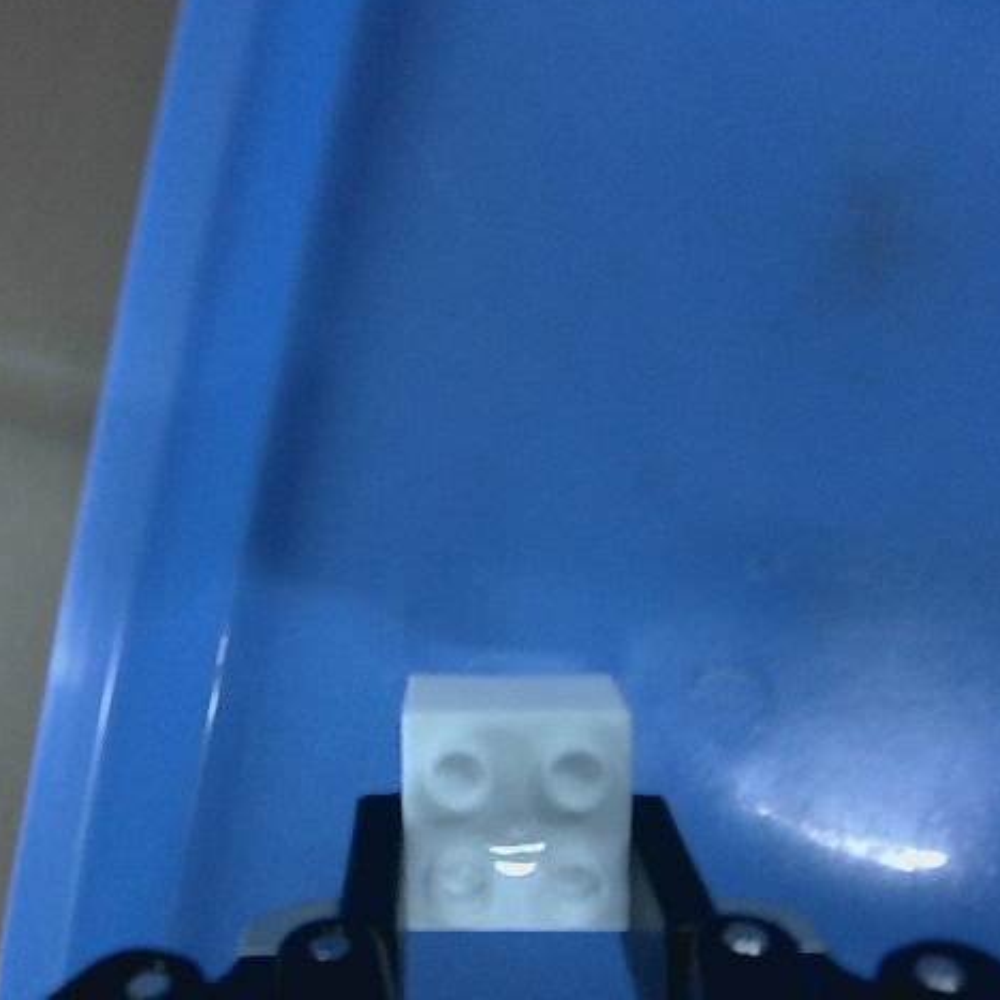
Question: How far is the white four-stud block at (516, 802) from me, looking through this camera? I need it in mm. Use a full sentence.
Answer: From the lens, the white four-stud block at (516, 802) is about 148 mm away.

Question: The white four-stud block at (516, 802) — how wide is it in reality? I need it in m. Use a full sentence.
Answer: The breadth of the white four-stud block at (516, 802) is about 0.034 m.

